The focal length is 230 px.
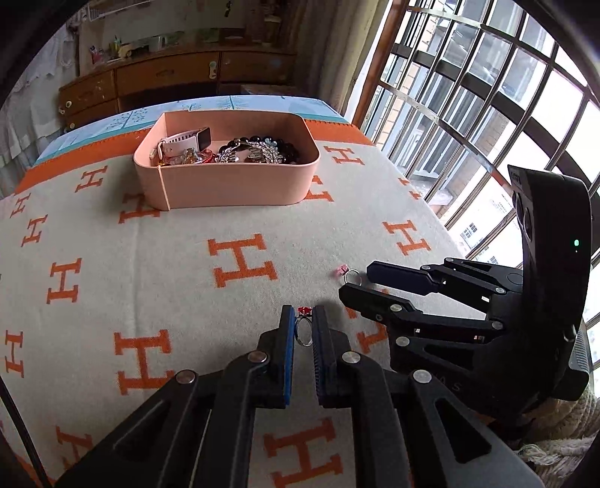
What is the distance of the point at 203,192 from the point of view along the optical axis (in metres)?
0.183

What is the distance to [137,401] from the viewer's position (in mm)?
97

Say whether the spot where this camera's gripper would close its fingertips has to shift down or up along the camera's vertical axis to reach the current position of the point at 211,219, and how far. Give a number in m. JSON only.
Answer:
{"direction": "up", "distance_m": 0.066}

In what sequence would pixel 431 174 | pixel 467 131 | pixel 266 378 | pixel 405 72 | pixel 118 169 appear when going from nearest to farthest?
pixel 266 378 → pixel 118 169 → pixel 467 131 → pixel 405 72 → pixel 431 174

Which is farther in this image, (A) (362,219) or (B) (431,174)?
(B) (431,174)

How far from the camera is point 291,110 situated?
377 mm

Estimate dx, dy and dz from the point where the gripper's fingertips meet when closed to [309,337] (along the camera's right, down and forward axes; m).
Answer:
(0.007, 0.021, 0.019)

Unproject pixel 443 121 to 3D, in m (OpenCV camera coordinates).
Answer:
(0.427, -0.395, 0.498)

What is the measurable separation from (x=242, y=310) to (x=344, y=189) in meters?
0.177

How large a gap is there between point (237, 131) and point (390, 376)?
0.973ft

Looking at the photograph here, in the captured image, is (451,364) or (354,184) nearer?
(451,364)

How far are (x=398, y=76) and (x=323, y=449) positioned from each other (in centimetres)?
110.8

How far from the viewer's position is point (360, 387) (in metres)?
0.063

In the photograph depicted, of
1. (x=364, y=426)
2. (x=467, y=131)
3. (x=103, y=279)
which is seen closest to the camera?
(x=364, y=426)

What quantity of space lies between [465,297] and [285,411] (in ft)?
0.469

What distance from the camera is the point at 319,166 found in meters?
0.269

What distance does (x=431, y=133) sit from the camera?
0.564m

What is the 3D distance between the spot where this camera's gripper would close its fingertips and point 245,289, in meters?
0.050

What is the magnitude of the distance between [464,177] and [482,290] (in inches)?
76.26

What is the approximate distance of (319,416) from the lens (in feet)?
0.395

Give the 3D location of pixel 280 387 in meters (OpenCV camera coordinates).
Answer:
(-0.006, 0.044, 0.068)

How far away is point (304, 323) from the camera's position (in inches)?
6.04

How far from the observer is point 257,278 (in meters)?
0.168

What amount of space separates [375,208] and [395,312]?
0.516ft

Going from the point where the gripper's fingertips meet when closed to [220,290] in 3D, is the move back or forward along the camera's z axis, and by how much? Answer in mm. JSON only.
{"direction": "forward", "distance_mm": 26}

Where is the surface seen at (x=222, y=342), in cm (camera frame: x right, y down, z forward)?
(-5.0, 5.7, 13.7)

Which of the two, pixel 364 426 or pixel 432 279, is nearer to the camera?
pixel 364 426
